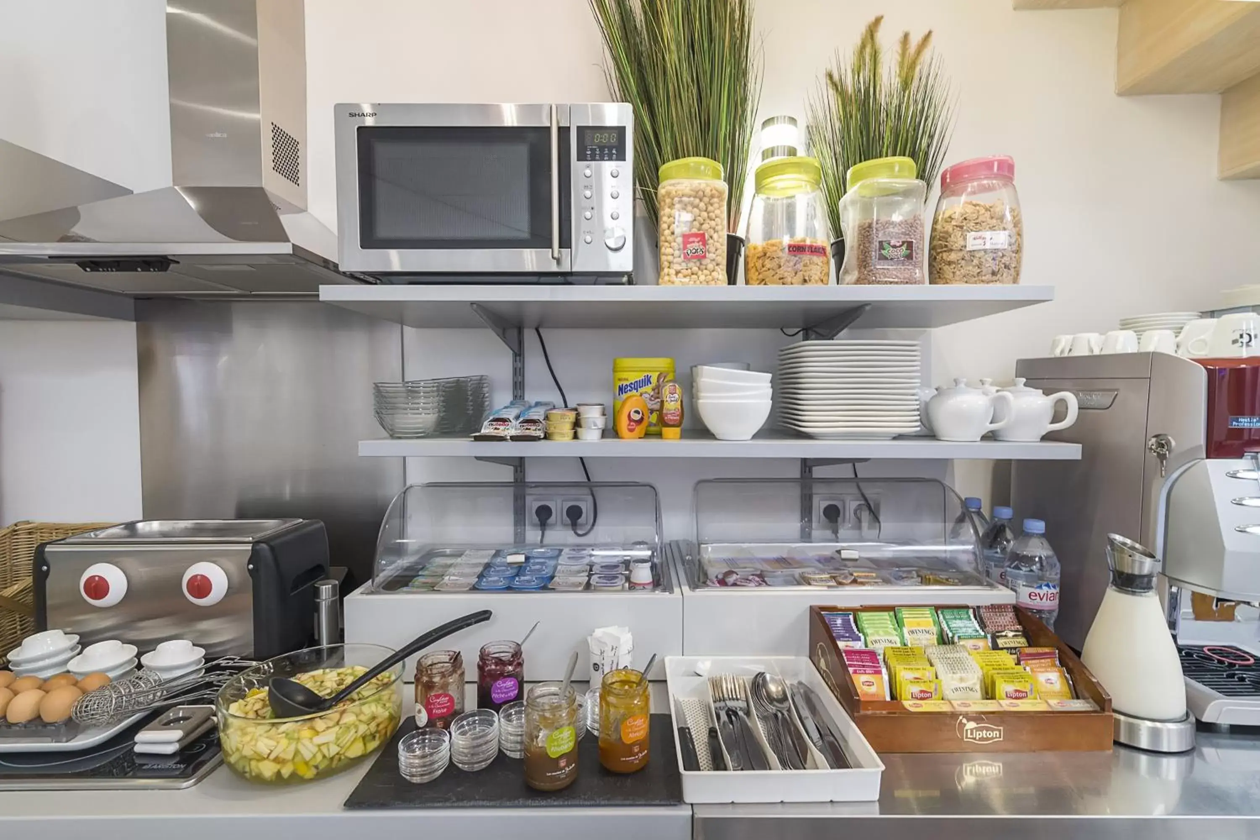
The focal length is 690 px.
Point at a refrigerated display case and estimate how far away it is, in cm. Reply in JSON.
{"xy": [820, 557], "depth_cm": 114.0}
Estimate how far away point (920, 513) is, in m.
1.197
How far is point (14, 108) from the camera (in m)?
1.233
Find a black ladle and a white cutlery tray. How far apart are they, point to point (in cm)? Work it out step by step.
Black ladle: at (313, 703), depth ≈ 82.7 cm
White cutlery tray: at (771, 780), depth ≈ 75.8 cm
Offset in the image plane ≈ 54.2 cm
Depth offset = 82.7 − 75.8 = 6.9 cm
Straight-line distance = √(offset in the image plane² + depth offset²) = √(54.2² + 6.9²) = 54.6 cm
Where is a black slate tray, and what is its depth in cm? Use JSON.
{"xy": [514, 780], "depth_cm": 79.8}
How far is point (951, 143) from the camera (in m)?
1.248
